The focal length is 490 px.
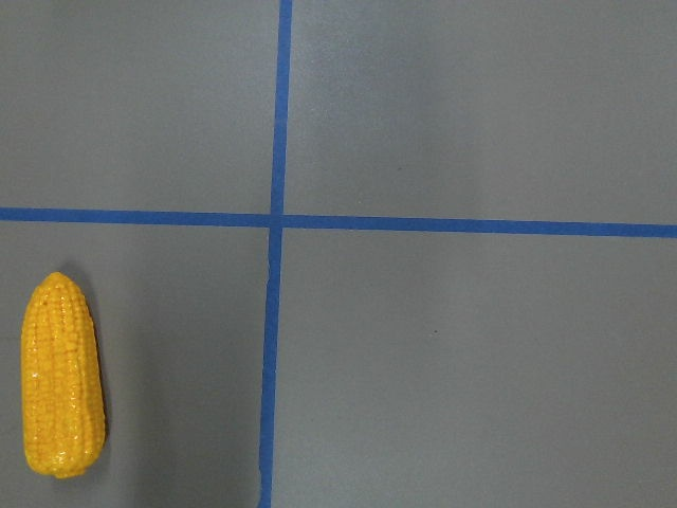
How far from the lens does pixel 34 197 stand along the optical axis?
14.60 inches

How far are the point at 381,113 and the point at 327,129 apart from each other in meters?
0.044

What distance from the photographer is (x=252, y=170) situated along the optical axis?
0.376 meters

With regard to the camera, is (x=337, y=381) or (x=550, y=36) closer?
(x=337, y=381)

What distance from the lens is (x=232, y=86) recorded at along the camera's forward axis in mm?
383

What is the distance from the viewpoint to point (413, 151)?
0.380 meters

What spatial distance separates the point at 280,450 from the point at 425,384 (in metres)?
0.117

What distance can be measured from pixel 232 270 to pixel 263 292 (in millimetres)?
29

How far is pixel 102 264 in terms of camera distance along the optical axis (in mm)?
367

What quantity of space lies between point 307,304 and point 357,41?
21.1 cm

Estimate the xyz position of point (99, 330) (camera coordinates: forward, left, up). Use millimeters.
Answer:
(362, 177, -58)

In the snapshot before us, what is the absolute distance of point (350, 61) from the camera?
38.7 cm

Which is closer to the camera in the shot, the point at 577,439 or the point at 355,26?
the point at 577,439

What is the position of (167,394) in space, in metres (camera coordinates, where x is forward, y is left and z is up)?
(0.359, 0.126, -0.104)

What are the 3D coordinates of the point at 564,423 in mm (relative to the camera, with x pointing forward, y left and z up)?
(363, -168, -128)

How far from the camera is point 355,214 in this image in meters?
0.375

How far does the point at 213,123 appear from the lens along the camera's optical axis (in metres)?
0.379

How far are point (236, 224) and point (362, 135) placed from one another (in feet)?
0.391

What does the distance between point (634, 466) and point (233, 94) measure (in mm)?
414

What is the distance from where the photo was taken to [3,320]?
36.1cm
